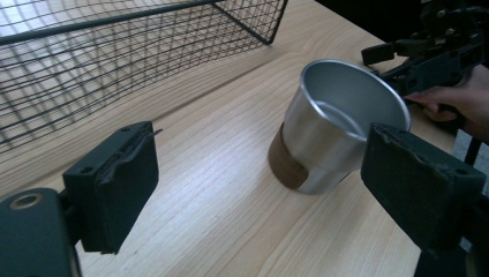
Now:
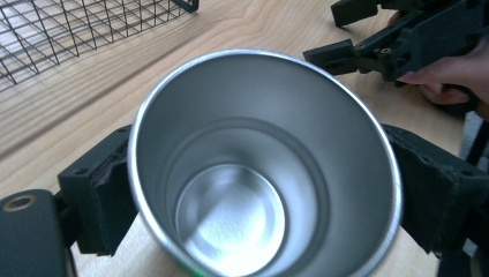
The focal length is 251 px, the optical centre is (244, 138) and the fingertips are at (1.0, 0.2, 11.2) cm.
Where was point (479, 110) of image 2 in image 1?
[466, 128]
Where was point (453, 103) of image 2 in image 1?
[446, 120]
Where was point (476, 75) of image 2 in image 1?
[460, 98]
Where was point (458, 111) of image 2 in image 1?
[450, 128]
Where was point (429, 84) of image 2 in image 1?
[429, 105]
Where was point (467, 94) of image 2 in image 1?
[455, 113]
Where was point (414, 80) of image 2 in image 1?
[419, 99]
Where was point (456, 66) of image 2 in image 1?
[445, 92]
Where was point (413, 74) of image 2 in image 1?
[418, 94]
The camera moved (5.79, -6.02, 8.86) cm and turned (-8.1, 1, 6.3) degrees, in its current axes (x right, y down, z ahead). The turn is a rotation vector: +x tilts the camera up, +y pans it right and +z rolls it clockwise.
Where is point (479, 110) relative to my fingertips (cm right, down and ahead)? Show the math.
Match in image 1: (466, 128)
Lens distortion: small
With the camera's turn undone = (466, 128) rotated by (8.1, -1, -6.3) degrees = (459, 68)
Parallax in y = 68 − 110 = -42 px
Pixels from centre = 68 − 138 = -70 px
Depth = (focal length × move down − pixels from centre × move ahead) ÷ parallax = (251 × (-6.02) − (-70) × 8.86) ÷ (-42) = (-1511.02 − (-620.2)) ÷ (-42) = -890.82 ÷ (-42) = 21.2 cm
Right of the camera ≈ 20.0 cm
Down from the camera ≈ -2.4 cm
Offset = (right, down, depth) − fingertips = (20.0, -2.4, 21.2) − (1.0, 0.2, 11.2) = (19.0, -2.6, 10.0) cm
Would closing now pinch that exact spot? no
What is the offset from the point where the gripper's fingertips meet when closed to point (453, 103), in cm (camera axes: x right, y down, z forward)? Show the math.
Match in image 1: (446, 120)
Lens distortion: small
With the camera's turn undone = (446, 120) rotated by (8.1, -1, -6.3) degrees = (439, 62)
Parallax in y = 62 − 103 = -41 px
Pixels from centre = 62 − 138 = -76 px
Depth = (focal length × move down − pixels from centre × move ahead) ÷ parallax = (251 × (-6.02) − (-76) × 8.86) ÷ (-41) = (-1511.02 − (-673.36)) ÷ (-41) = -837.66 ÷ (-41) = 20.4 cm
Right of the camera ≈ 17.2 cm
Down from the camera ≈ -2.9 cm
Offset = (right, down, depth) − fingertips = (17.2, -2.9, 20.4) − (1.0, 0.2, 11.2) = (16.2, -3.1, 9.2) cm
Would closing now pinch that exact spot? no
